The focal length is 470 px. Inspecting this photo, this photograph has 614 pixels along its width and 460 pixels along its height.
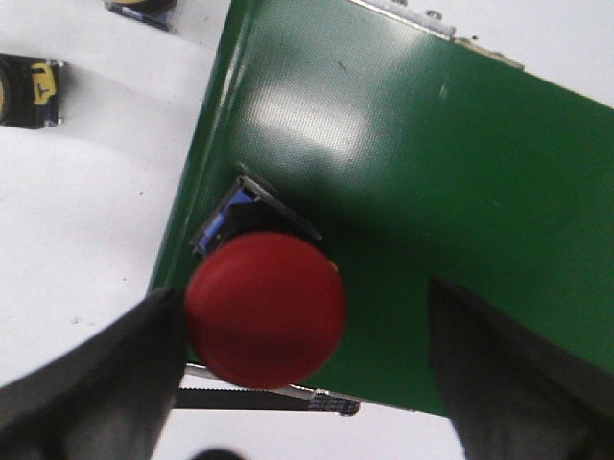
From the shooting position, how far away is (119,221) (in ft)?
0.796

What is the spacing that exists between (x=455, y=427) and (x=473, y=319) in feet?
0.085

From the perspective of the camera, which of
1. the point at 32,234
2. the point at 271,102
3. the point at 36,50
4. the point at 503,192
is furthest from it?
the point at 32,234

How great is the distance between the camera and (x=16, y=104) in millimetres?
188

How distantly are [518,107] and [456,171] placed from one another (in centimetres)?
3.4

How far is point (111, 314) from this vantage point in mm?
254

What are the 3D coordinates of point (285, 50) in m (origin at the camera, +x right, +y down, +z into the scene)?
(-0.008, -0.057, 0.169)

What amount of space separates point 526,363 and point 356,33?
0.129m

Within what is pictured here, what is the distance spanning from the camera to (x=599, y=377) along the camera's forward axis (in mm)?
74

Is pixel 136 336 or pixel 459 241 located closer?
pixel 136 336

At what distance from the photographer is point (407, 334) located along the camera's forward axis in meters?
0.204

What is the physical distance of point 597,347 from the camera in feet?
0.721

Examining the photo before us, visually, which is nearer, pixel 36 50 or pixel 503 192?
pixel 503 192

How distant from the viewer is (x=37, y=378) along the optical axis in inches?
2.89

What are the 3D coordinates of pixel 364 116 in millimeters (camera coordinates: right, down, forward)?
(21, -35, 179)

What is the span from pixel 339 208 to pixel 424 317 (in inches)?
2.47

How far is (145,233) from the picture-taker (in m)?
0.246

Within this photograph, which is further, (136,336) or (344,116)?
(344,116)

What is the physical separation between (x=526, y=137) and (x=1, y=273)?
0.256m

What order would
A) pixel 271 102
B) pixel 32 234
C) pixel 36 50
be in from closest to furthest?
pixel 271 102 < pixel 36 50 < pixel 32 234

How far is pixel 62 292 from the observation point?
0.248 m

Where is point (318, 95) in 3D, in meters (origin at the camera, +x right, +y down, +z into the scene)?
(0.004, -0.042, 0.174)

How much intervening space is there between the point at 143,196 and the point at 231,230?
3.67 inches
